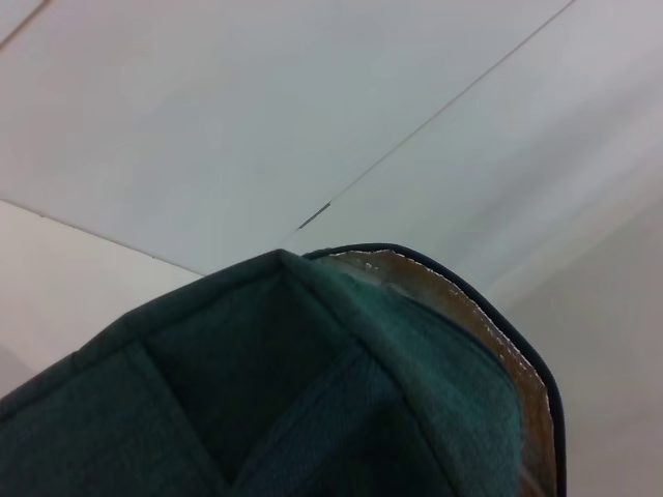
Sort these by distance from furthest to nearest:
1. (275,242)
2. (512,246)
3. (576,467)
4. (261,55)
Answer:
(576,467) → (512,246) → (275,242) → (261,55)

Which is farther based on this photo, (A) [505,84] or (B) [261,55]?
(A) [505,84]

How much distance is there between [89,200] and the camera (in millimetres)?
460

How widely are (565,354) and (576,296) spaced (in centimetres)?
14.6

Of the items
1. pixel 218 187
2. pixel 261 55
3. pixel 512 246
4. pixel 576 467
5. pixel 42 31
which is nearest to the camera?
pixel 42 31

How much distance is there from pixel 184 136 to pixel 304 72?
0.101 metres

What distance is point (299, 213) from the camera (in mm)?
639

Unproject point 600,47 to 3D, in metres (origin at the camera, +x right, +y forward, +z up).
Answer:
(0.308, 0.715, 0.228)

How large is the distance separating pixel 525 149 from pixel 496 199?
0.105 metres

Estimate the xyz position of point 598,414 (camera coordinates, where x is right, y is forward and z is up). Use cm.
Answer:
(66.0, 154.2, -39.9)

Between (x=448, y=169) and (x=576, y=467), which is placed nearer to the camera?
(x=448, y=169)

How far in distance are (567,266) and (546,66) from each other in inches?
39.10

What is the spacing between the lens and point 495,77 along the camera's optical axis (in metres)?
0.638

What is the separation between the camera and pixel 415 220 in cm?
81.2

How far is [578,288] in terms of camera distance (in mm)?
1576

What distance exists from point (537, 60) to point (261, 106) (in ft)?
1.095

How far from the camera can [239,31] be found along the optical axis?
41.2cm

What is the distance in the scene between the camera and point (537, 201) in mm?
1029

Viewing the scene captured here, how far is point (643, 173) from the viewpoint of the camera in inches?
49.46

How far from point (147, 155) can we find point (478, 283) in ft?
2.910

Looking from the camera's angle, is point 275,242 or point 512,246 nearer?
point 275,242

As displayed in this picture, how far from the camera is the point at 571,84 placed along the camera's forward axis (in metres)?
0.749

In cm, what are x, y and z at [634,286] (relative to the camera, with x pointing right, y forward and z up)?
(75.3, 155.4, -8.8)
